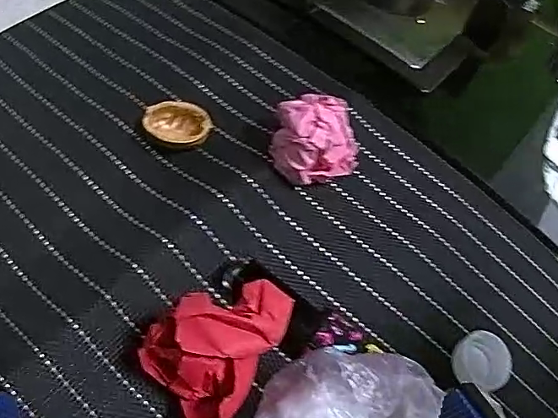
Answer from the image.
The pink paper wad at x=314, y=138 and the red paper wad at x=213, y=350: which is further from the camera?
the pink paper wad
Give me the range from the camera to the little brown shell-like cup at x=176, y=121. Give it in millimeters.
around 283 mm
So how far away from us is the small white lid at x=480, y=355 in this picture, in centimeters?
around 24.2 cm
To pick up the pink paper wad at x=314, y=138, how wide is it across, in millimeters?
around 48 mm
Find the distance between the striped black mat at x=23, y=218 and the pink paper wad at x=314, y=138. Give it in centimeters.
around 15.4 cm
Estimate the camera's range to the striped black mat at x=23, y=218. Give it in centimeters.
around 25.0 cm
